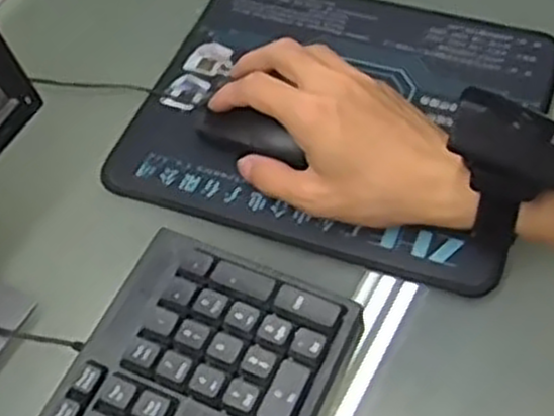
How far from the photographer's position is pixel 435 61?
539 millimetres

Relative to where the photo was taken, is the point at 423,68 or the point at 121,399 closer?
the point at 121,399

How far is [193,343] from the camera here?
425 millimetres

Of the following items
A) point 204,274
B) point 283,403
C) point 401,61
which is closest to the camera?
point 283,403

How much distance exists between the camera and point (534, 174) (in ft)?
1.276

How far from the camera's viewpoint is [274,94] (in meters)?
0.450

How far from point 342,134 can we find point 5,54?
0.179m

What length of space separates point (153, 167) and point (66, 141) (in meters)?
0.074

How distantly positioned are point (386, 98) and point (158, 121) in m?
0.165

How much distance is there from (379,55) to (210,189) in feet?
0.492

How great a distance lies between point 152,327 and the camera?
432 millimetres

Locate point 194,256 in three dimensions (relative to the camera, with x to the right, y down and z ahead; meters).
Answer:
(-0.045, 0.027, 0.453)

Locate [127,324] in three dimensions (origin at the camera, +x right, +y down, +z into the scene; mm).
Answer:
(-78, 61, 436)

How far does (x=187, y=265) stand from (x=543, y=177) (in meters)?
0.195

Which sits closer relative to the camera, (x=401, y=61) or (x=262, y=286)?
(x=262, y=286)

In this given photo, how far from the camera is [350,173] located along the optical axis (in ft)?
1.440

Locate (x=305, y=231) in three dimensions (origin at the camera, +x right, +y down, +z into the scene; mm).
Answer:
(18, 14, 478)

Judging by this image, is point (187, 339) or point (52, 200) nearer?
point (187, 339)

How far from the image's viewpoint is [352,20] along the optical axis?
568mm

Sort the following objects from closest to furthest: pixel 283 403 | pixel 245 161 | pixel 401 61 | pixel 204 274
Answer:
pixel 283 403, pixel 204 274, pixel 245 161, pixel 401 61

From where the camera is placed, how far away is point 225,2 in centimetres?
59.4

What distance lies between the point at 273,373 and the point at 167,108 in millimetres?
214

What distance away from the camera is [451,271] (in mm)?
450
